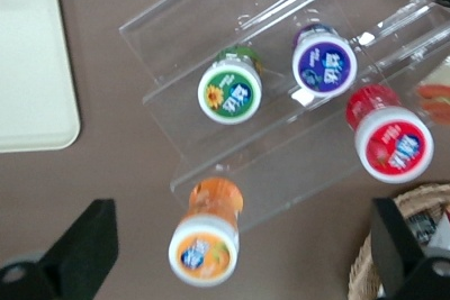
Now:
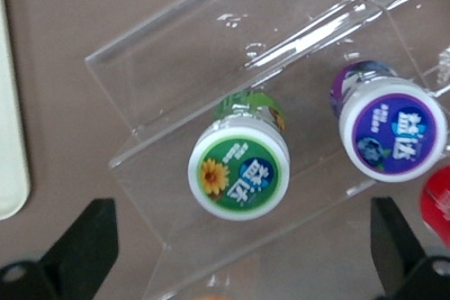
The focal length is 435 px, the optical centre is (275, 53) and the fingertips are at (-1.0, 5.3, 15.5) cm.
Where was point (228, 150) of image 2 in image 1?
[222, 79]
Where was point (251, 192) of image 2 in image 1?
[237, 105]
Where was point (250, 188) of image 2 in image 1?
[236, 102]
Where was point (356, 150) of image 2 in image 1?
[301, 77]
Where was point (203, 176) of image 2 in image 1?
[207, 96]
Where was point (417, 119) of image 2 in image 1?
[338, 57]
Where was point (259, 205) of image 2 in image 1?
[243, 113]
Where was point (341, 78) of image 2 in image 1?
[298, 35]
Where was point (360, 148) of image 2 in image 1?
[303, 76]
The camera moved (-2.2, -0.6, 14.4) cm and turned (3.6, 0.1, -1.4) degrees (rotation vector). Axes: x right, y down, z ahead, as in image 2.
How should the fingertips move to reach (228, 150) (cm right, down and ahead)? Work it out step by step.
Match in image 1: (222, 79)
Lens distortion: small
Without the rotation = (222, 79) rotated by (-3.6, -0.1, 1.4) degrees = (220, 105)
Parallax in y = 105 - 150 = -45 px
Pixels from centre = 105 - 53 = 52 px
Depth = (focal length * move down - pixels from centre * move ahead) / parallax = (435 * (-0.6) - 52 * 14.4) / (-45) = (-261 - 748.8) / (-45) = -1009.8 / (-45) = 22.4 cm
Right of the camera = (x - centre x) * depth / focal length = (228 - 275) * 22.4 / 435 = -2.4 cm
Down from the camera = (y - centre y) * depth / focal length = (150 - 53) * 22.4 / 435 = 5.0 cm
From the fingertips = (right, down, depth) - fingertips = (-2.4, 5.0, 22.4) - (-1.0, 5.3, 15.5) = (-1.4, -0.3, 6.9) cm
If I closed now, would that point be between the fingertips? no
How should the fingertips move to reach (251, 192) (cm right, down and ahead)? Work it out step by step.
Match in image 1: (237, 105)
Lens distortion: small
Without the rotation = (237, 105) rotated by (-3.6, -0.1, 1.4) degrees = (234, 132)
Parallax in y = 132 - 192 = -60 px
Pixels from centre = 132 - 53 = 79 px
Depth = (focal length * move down - pixels from centre * move ahead) / parallax = (435 * (-0.6) - 79 * 14.4) / (-60) = (-261 - 1137.6) / (-60) = -1398.6 / (-60) = 23.3 cm
Right of the camera = (x - centre x) * depth / focal length = (251 - 275) * 23.3 / 435 = -1.3 cm
Down from the camera = (y - centre y) * depth / focal length = (192 - 53) * 23.3 / 435 = 7.4 cm
From the fingertips = (right, down, depth) - fingertips = (-1.3, 7.4, 23.3) - (-1.0, 5.3, 15.5) = (-0.3, 2.1, 7.8) cm
If I closed now, would that point be between the fingertips? no
